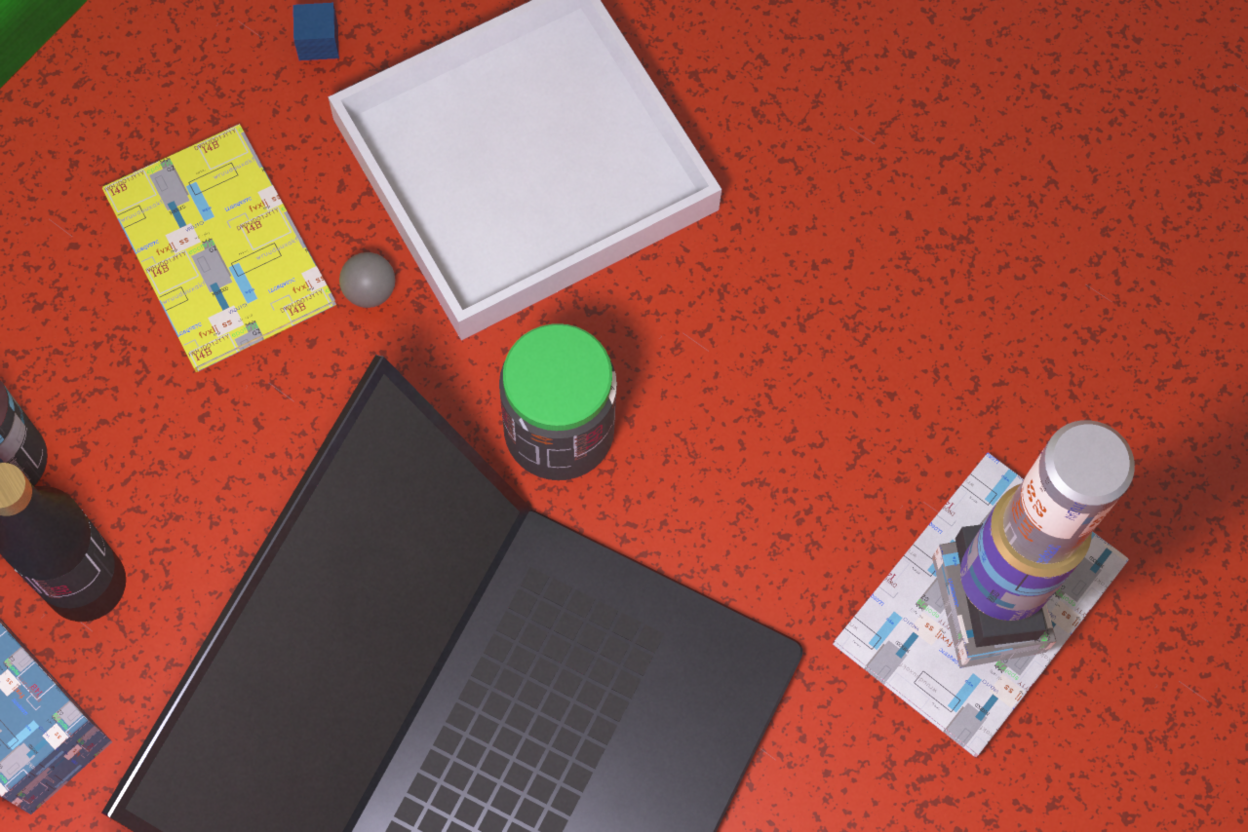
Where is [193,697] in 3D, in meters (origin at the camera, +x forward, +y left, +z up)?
(1.278, 0.273, -0.178)

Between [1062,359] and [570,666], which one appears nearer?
[570,666]

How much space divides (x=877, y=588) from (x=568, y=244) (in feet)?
1.195

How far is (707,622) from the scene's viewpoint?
1480 millimetres

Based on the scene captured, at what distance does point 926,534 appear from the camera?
1.508 m

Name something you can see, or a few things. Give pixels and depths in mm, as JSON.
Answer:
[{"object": "can", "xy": [1068, 491], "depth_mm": 1183}, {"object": "tray", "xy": [524, 157], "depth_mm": 1618}]

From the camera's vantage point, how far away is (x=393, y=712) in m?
1.431

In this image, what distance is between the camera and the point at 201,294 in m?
1.564

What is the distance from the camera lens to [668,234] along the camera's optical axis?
1598mm

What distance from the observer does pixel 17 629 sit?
4.855 ft

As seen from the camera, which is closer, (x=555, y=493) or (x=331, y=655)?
(x=331, y=655)

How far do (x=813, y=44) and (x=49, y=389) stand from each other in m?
0.671

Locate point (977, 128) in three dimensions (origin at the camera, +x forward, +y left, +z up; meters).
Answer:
(1.639, -0.287, 0.234)

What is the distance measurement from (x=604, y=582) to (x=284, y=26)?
21.37 inches

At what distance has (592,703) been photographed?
4.778ft

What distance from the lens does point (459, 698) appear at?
1.456 meters

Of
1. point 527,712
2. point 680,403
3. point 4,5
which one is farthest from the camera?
point 4,5

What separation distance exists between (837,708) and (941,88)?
0.524m
